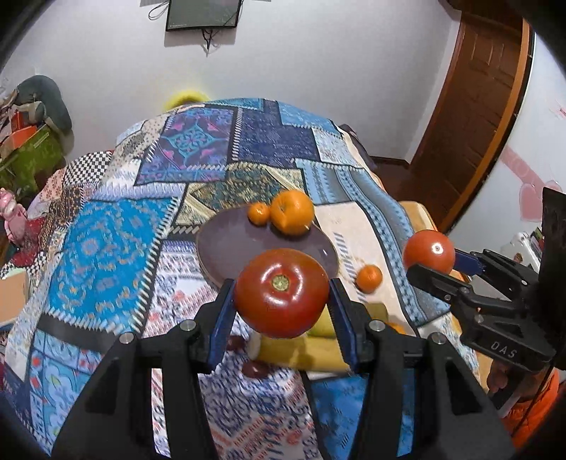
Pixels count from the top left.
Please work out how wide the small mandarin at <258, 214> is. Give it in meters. 0.04 m
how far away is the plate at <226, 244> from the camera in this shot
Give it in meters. 0.29 m
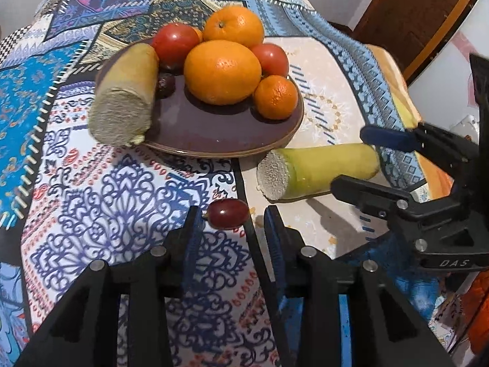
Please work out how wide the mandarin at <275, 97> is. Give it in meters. 0.04 m
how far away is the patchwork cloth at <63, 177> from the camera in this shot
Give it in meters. 0.12 m
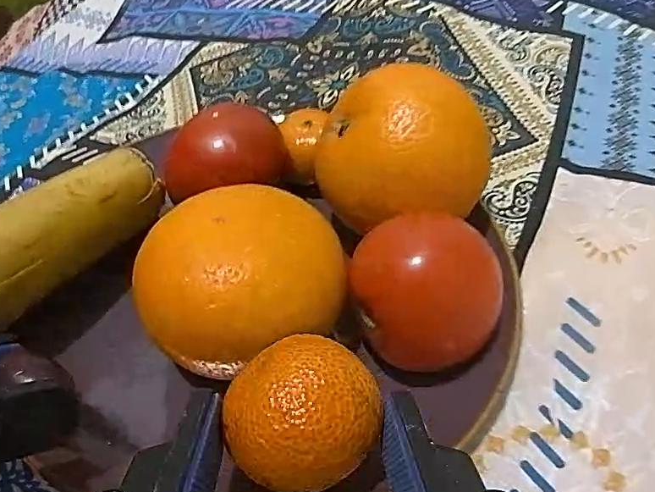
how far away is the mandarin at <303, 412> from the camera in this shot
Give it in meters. 0.11 m
